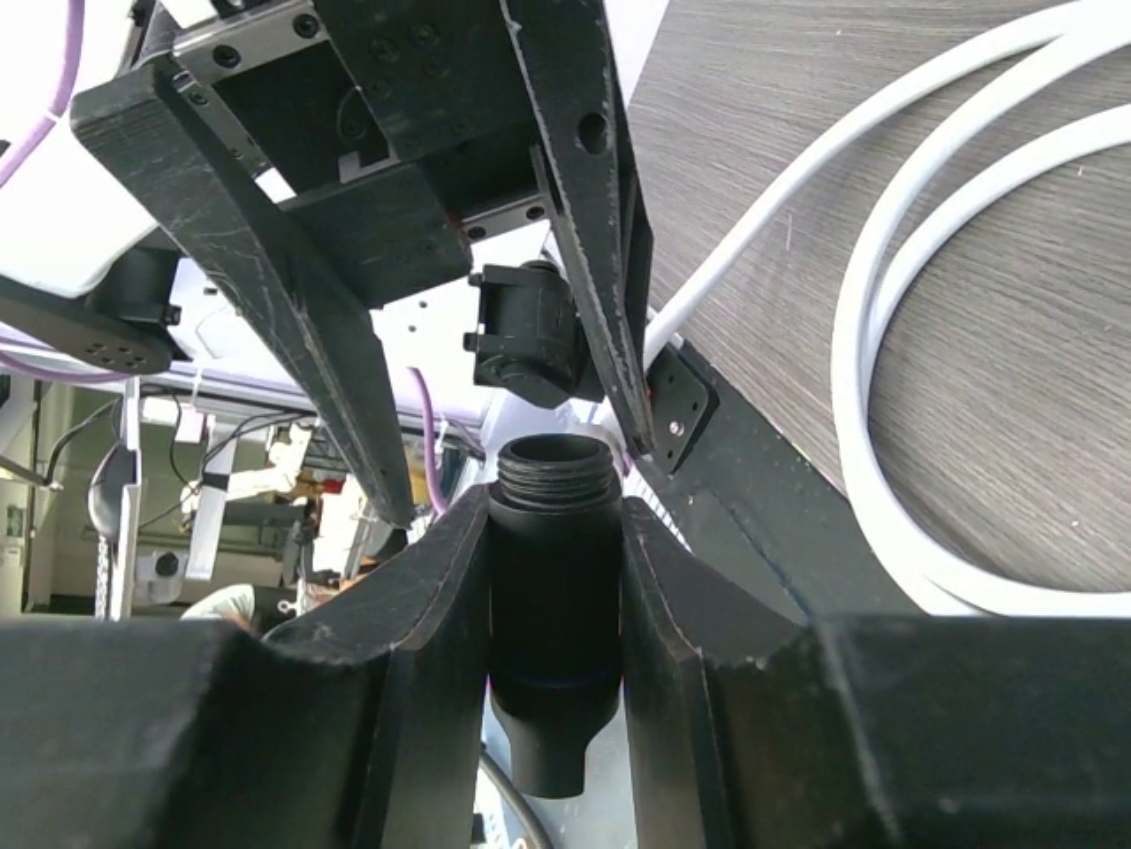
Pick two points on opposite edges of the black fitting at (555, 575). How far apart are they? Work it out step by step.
Actual size ~ 6.5 cm
Edges: (555, 435), (555, 796)
Size in pixels = 796 - 435 = 361 px
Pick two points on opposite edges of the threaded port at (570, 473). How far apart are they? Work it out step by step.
Actual size ~ 2.0 cm
Edges: (499, 473), (615, 473)
Size in pixels = 615 - 499 = 116 px
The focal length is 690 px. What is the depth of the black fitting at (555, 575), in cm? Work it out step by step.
Depth = focal length * actual size / size in pixels = 690 * 6.5 / 361 = 12.4 cm
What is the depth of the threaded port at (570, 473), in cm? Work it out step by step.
Depth = focal length * actual size / size in pixels = 690 * 2.0 / 116 = 11.9 cm
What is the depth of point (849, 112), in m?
0.402
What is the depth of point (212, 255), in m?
0.163
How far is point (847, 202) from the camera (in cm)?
39.0
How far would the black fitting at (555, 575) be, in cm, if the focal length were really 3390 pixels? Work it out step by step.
Depth = focal length * actual size / size in pixels = 3390 * 6.5 / 361 = 61.0 cm
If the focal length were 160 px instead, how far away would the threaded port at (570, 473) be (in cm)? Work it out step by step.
Depth = focal length * actual size / size in pixels = 160 * 2.0 / 116 = 2.8 cm
